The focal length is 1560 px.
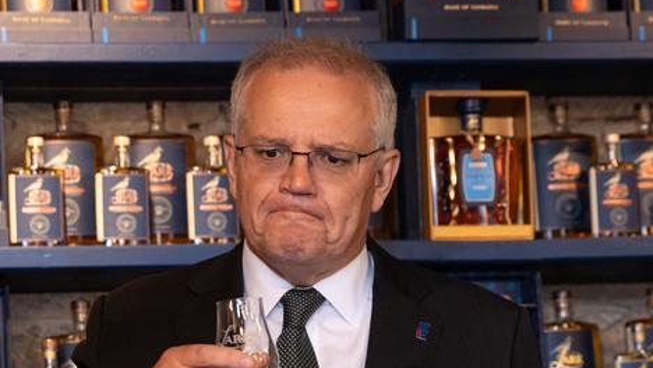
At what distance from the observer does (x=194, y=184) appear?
2.85 m

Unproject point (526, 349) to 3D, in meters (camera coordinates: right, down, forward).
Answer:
(0.26, 0.21, 2.01)

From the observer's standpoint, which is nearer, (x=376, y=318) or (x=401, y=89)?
(x=376, y=318)

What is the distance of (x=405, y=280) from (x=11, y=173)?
1021 millimetres

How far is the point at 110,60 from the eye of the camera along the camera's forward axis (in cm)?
277

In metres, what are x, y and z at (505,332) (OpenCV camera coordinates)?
(0.23, 0.19, 2.00)

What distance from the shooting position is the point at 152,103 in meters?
2.98

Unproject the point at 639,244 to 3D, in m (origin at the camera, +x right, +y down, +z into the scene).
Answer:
(0.58, 0.11, 2.88)

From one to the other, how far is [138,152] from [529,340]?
1103 millimetres

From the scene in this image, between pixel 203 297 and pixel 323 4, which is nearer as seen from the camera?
pixel 203 297

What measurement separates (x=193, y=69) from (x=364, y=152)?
999 millimetres

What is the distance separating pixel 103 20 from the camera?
9.19 feet

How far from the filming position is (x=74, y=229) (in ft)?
9.29

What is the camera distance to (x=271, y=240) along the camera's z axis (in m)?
1.88

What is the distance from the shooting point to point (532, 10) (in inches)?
114

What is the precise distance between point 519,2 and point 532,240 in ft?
1.45

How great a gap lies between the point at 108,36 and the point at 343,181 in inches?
39.4

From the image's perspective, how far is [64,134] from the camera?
9.51 ft

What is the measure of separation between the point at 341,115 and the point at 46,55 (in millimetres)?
973

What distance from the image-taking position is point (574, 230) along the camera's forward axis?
3012mm

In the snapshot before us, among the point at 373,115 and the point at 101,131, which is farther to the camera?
the point at 101,131
